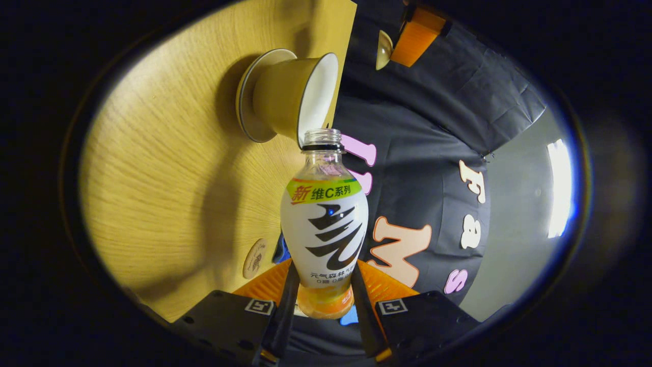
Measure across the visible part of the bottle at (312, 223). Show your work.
True span ≈ 5.2 cm
Opposite edges: (281, 223), (367, 223)
Apparent span = 367 − 281 = 86 px
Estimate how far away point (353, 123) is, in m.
0.754
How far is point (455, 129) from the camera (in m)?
0.723
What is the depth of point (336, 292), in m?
0.103
